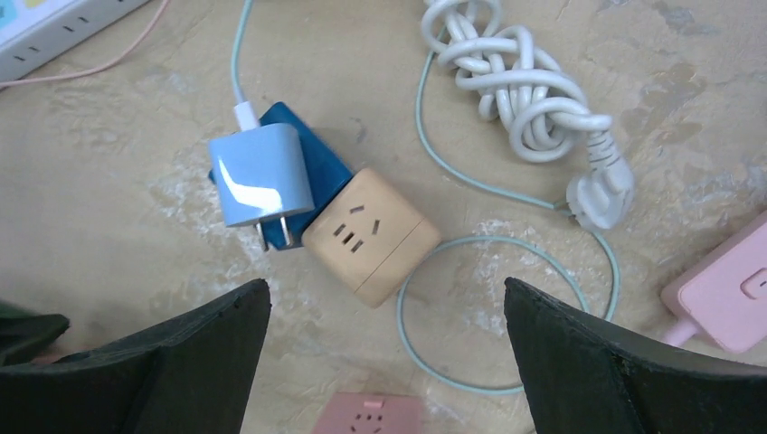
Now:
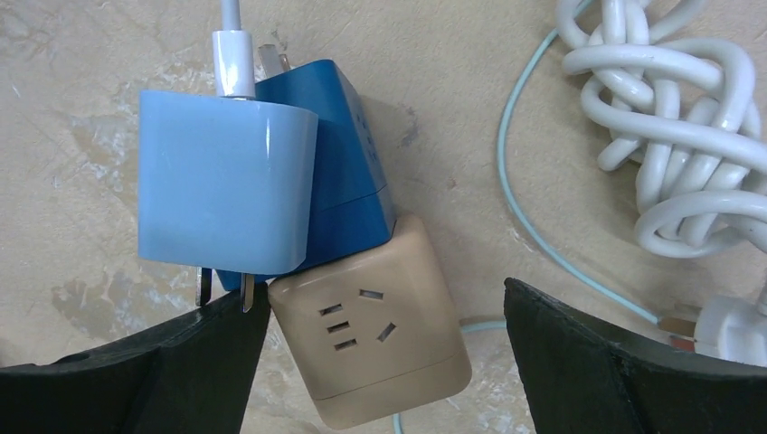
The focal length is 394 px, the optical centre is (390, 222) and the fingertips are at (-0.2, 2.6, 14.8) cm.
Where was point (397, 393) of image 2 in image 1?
[393, 270]
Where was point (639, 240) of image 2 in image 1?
[517, 152]
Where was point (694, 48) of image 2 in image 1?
[504, 34]
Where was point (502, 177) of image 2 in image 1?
[424, 143]
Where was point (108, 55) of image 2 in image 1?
[166, 137]
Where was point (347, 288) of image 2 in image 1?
[343, 212]
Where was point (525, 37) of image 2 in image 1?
[415, 58]
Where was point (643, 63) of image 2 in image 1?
[475, 48]
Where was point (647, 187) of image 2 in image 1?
[504, 116]
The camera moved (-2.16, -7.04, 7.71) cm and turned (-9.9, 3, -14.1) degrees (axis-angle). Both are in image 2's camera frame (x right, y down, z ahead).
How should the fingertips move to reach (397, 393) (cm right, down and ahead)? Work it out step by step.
Same point in image 1: (393, 270)
Lens distortion: small
With the camera's turn undone = (393, 270) rotated by (9.9, -3, 14.1) degrees = (369, 199)
Disparity in y = 199 − 393 = -194 px
Pixels from centre = 199 − 222 = -23 px
Depth = (focal length × move down − pixels from centre × move ahead) / disparity = (394 × (-7.04) − (-23) × 7.71) / (-194) = (-2773.76 − (-177.33)) / (-194) = -2596.43 / (-194) = 13.4 cm
Right of the camera = (x − centre x) × depth / focal length = (397 − 390) × 13.4 / 394 = 0.2 cm
Down from the camera = (y − centre y) × depth / focal length = (393 − 222) × 13.4 / 394 = 5.8 cm
From the fingertips = (right, down, depth) − fingertips = (0.2, 5.8, 13.4) − (-0.2, 2.6, 14.8) = (0.4, 3.2, -1.4) cm
Between the fingers? maybe
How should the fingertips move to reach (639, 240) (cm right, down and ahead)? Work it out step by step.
Same point in image 1: (517, 152)
Lens distortion: small
With the camera's turn undone = (517, 152) rotated by (9.9, -3, 14.1) degrees = (521, 113)
Disparity in y = 113 − 240 = -127 px
Pixels from centre = 113 − 222 = -109 px
Depth = (focal length × move down − pixels from centre × move ahead) / disparity = (394 × (-7.04) − (-109) × 7.71) / (-127) = (-2773.76 − (-840.39)) / (-127) = -1933.37 / (-127) = 15.2 cm
Right of the camera = (x − centre x) × depth / focal length = (639 − 390) × 15.2 / 394 = 9.6 cm
Down from the camera = (y − centre y) × depth / focal length = (240 − 222) × 15.2 / 394 = 0.7 cm
From the fingertips = (right, down, depth) − fingertips = (9.6, 0.7, 15.2) − (-0.2, 2.6, 14.8) = (9.8, -1.9, 0.4) cm
Between the fingers? no
